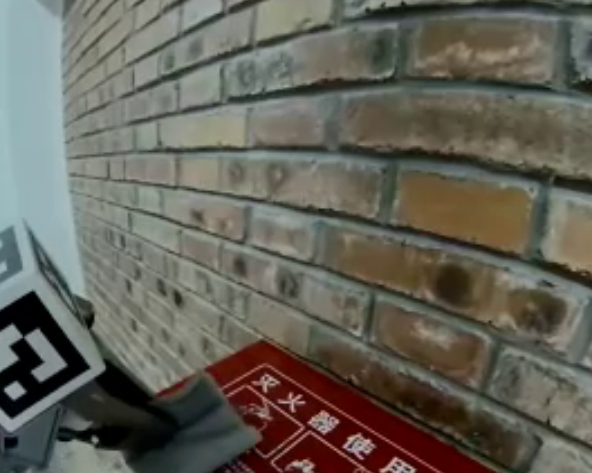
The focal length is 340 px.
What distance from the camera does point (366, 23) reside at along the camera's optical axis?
0.291m

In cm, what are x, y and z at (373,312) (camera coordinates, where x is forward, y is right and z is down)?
(31.8, 7.6, 7.2)

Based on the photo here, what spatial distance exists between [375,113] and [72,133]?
3.591 ft

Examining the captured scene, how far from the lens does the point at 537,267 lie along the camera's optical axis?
217 mm

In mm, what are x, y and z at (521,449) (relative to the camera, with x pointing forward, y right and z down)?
(219, 195, 167)

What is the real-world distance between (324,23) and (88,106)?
2.669ft

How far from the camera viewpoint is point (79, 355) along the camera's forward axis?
142 millimetres

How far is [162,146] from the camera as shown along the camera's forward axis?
0.568 metres

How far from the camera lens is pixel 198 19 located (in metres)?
0.457

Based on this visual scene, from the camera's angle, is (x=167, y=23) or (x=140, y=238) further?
(x=140, y=238)

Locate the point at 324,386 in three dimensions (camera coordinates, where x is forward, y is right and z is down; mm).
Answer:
(315, 30, 149)

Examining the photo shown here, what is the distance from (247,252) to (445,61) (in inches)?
12.04

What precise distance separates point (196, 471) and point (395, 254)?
0.247 metres

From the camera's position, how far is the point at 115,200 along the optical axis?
774 millimetres

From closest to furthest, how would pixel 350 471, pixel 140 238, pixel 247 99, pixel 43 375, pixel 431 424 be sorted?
pixel 43 375 < pixel 350 471 < pixel 431 424 < pixel 247 99 < pixel 140 238

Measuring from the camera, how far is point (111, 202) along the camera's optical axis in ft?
2.659

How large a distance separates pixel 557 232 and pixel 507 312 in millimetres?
70

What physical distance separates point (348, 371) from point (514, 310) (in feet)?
0.601

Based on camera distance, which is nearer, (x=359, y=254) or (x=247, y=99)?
(x=359, y=254)

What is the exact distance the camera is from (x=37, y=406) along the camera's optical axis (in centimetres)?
12.8

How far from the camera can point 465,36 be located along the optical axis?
0.777 feet

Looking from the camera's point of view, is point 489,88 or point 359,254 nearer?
point 489,88

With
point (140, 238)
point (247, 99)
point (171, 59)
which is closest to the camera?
point (247, 99)
